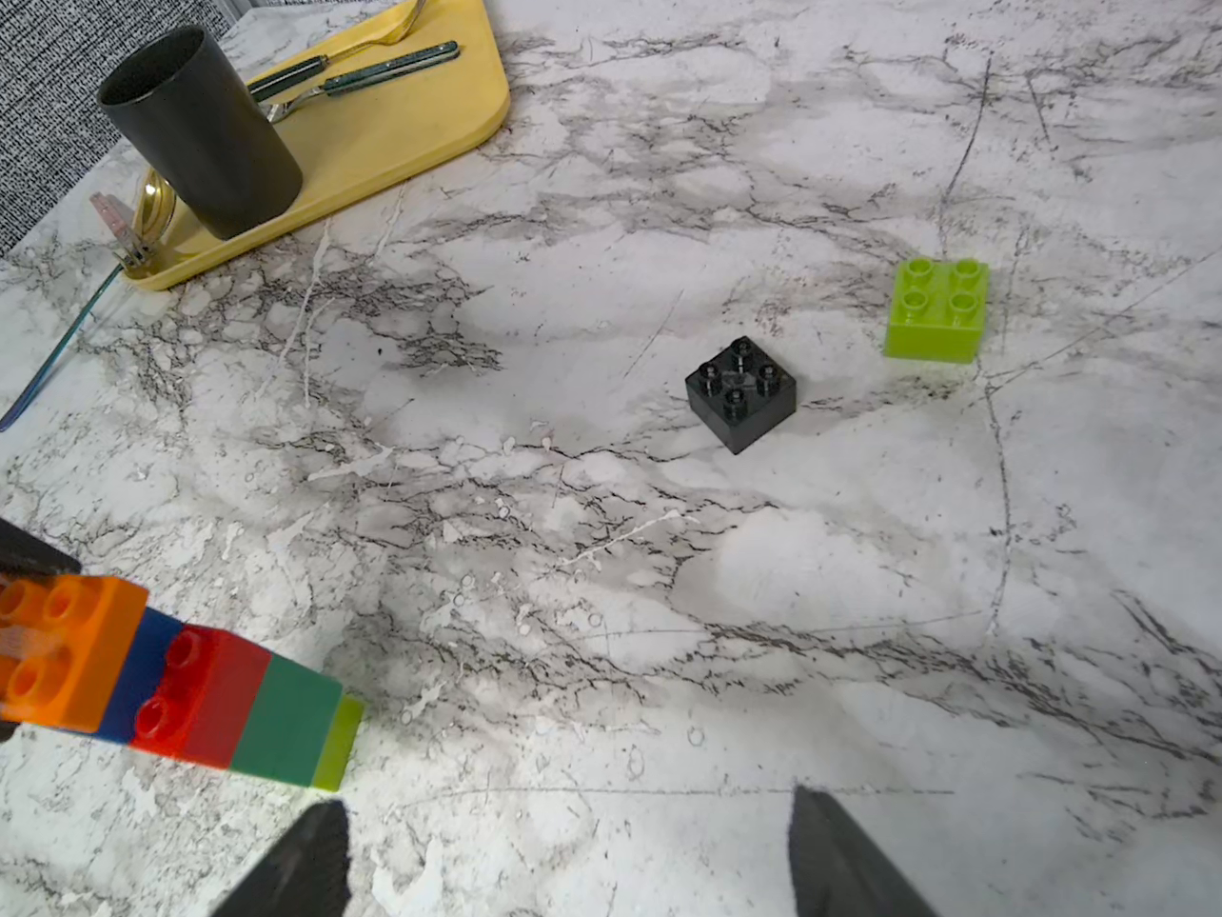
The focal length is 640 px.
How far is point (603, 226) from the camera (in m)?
0.357
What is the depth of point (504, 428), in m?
0.309
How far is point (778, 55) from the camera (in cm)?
38.2
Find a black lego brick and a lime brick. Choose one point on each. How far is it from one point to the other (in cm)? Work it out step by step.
Black lego brick: at (741, 389), depth ≈ 25.4 cm
Lime brick: at (938, 294), depth ≈ 25.0 cm
Offset in the image plane ≈ 8.3 cm
Depth offset = 25.4 − 25.0 = 0.4 cm
Straight-line distance = √(offset in the image plane² + depth offset²) = √(8.3² + 0.4²) = 8.3 cm
